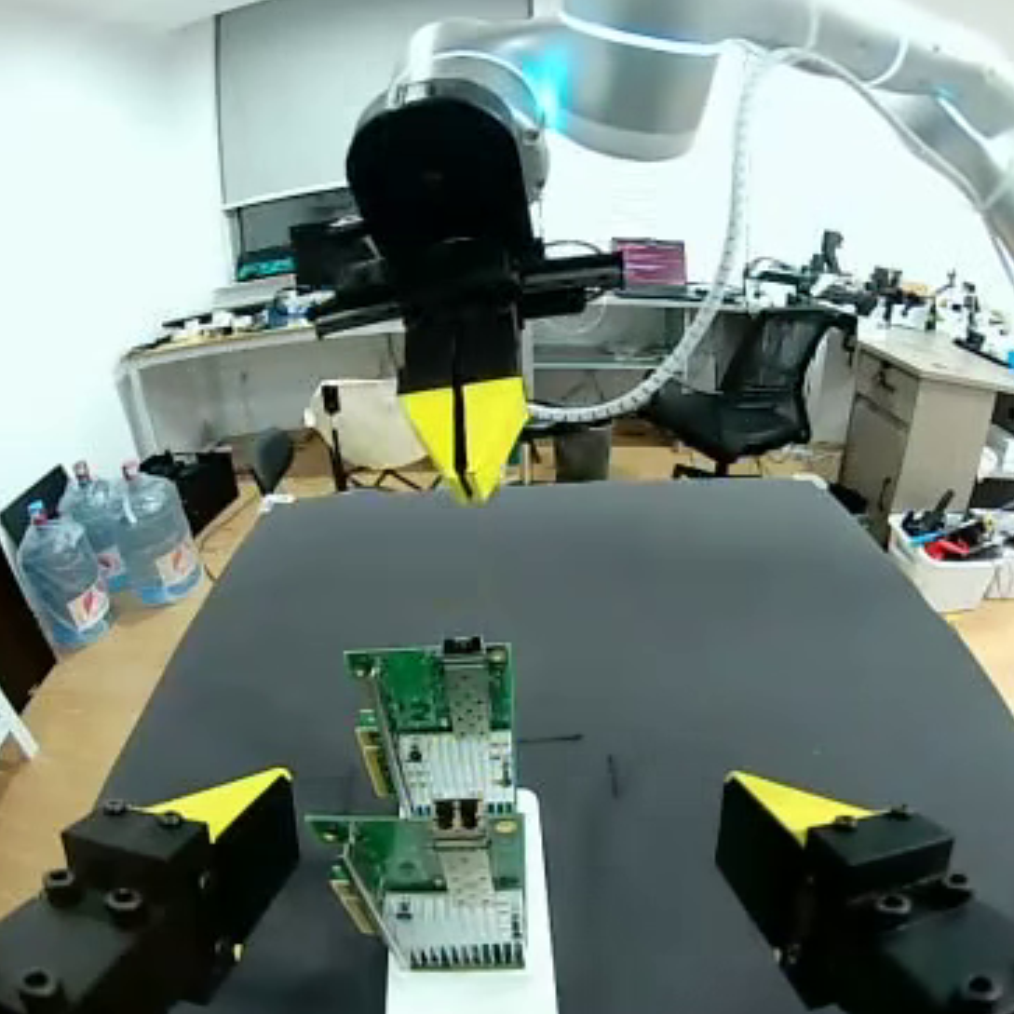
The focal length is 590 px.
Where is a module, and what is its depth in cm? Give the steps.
Location: (437, 722)
Opposite edges: (355, 733), (513, 722)
Size in pixels = sqrt((513 - 355)^2 + (733 - 722)^2) = 158 px
Physical size: about 6.6 cm
Depth = focal length * physical size / size in pixels = 590 * 6.6 / 158 = 24.6 cm
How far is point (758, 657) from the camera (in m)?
0.42
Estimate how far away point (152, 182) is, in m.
2.05
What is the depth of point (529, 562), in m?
0.55
